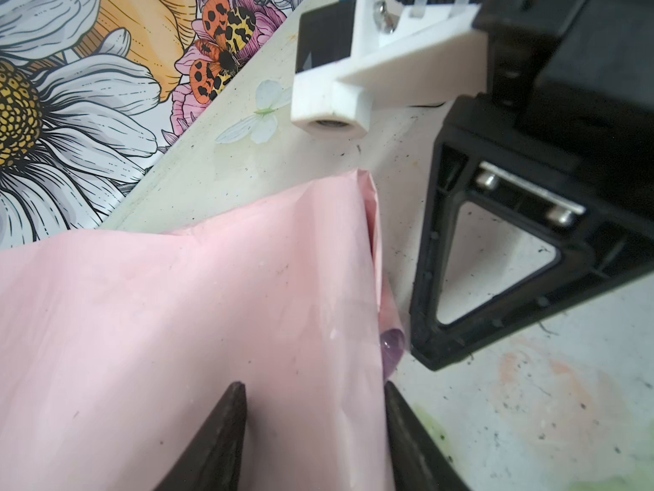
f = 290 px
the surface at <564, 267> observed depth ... 0.085 metres
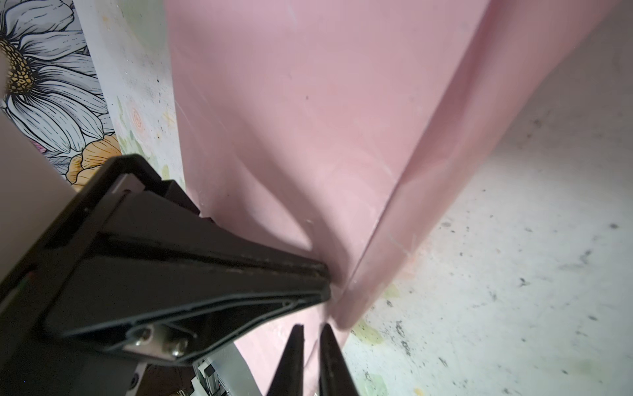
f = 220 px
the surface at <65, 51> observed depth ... 0.455 metres
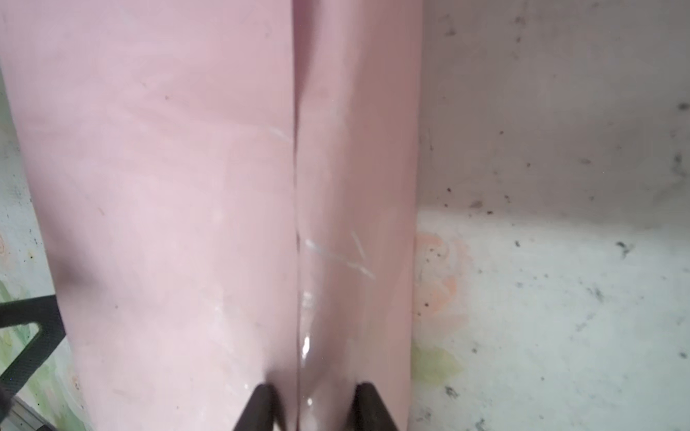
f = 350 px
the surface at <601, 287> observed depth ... 0.124 metres
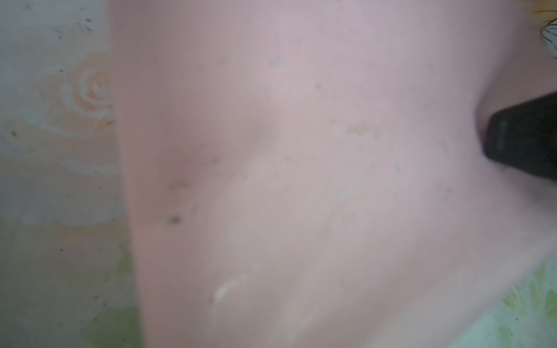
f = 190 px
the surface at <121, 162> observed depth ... 0.092 metres
